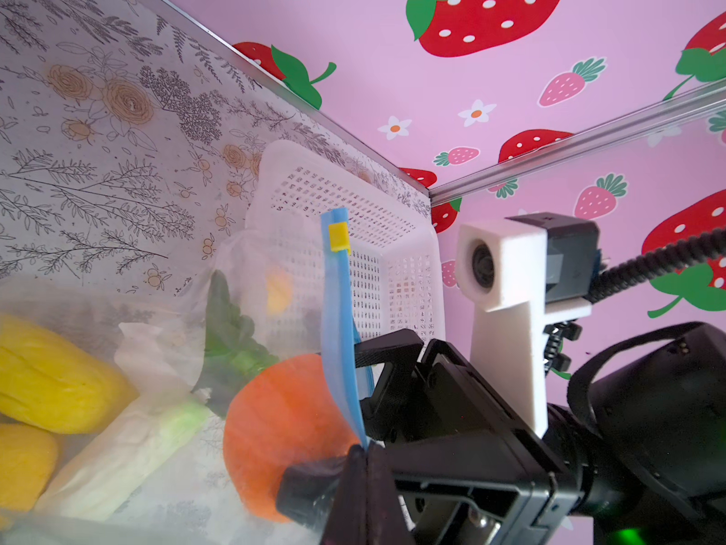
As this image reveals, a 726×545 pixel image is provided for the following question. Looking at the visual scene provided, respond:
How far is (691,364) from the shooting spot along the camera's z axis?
5.19 inches

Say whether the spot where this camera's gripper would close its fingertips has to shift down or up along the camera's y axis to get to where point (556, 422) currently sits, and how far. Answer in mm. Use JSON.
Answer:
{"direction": "down", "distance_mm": 23}

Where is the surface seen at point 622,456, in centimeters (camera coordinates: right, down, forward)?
(12.8, 8.4, 14.4)

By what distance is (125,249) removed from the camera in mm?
288

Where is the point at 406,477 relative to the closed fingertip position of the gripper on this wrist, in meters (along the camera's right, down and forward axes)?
(0.014, 0.009, 0.007)

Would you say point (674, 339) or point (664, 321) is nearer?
point (674, 339)

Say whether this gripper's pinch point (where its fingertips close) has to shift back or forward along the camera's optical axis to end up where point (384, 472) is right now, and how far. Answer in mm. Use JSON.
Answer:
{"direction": "back", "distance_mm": 17}

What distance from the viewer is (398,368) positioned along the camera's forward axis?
6.79 inches

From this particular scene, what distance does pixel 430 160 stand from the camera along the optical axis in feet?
2.276

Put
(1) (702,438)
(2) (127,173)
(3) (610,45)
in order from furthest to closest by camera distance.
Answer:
(3) (610,45), (2) (127,173), (1) (702,438)

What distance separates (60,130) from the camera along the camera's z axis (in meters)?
0.268

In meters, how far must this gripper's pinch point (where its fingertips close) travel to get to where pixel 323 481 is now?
0.018

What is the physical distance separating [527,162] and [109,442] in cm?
79.6

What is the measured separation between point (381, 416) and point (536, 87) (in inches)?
22.36

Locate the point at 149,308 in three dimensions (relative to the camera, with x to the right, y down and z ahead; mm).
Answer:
(-205, 33, 294)

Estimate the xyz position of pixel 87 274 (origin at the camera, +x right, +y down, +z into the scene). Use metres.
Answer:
(-0.237, 0.001, 0.265)

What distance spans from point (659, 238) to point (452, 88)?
1.458ft

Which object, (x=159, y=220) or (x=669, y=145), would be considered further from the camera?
(x=669, y=145)

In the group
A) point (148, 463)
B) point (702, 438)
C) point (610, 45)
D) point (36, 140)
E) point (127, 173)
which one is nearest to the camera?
point (702, 438)

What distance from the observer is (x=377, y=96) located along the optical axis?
0.516m

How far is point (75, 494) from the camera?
0.187 metres

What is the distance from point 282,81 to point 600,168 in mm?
618

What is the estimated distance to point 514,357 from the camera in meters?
0.133

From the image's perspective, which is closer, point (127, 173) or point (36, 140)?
point (36, 140)

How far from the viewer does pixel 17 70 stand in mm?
254

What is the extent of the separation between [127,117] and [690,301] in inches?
32.43

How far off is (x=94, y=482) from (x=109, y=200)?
21.7 centimetres
